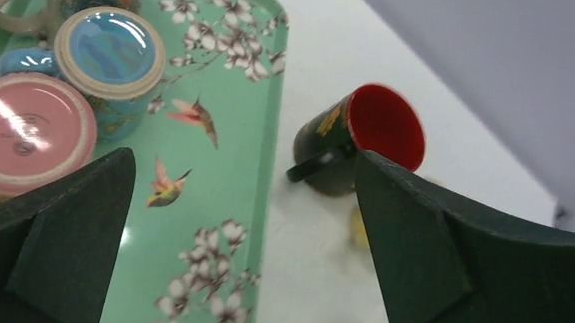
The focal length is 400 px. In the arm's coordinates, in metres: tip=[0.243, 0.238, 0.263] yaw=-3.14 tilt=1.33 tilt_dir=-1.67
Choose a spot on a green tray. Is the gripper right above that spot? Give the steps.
Green tray: at (201, 241)
Going straight down, the gripper lands at: (141, 239)
Gap right in the picture ≈ 0.059 m
Gap up in the picture ≈ 0.002 m
Picture right, in the arm's axes = (cos(yaw), sin(yaw)) = (cos(-3.14), sin(-3.14)) = (-1.000, -0.002)
Picture up, in the arm's axes = (-sin(yaw), cos(yaw)) = (0.002, -1.000)
Move = gap right · picture right + gap up · picture up = 0.059 · (-1.000, -0.002) + 0.002 · (0.002, -1.000) = (-0.059, -0.002) m
New position = tip + move = (0.243, 0.238) + (-0.059, -0.002) = (0.184, 0.236) m
Distance to move = √((-0.059)² + (-0.002)²) = 0.059 m
Lined up (within 0.02 m)? 0.059 ≥ 0.02, so no
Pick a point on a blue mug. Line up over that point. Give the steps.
Blue mug: at (108, 53)
Going straight down, the gripper lands at: (141, 239)
Gap right in the picture ≈ -0.056 m
Gap up in the picture ≈ 0.120 m
Picture right, in the arm's axes = (cos(yaw), sin(yaw)) = (cos(-3.14), sin(-3.14)) = (-1.000, -0.002)
Picture up, in the arm's axes = (-sin(yaw), cos(yaw)) = (0.002, -1.000)
Move = gap right · picture right + gap up · picture up = -0.056 · (-1.000, -0.002) + 0.120 · (0.002, -1.000) = (0.056, -0.120) m
New position = tip + move = (0.243, 0.238) + (0.056, -0.120) = (0.299, 0.118) m
Distance to move = √(0.056² + (-0.120)²) = 0.132 m
Lined up already (within 0.02 m)? 0.132 ≥ 0.02, so no
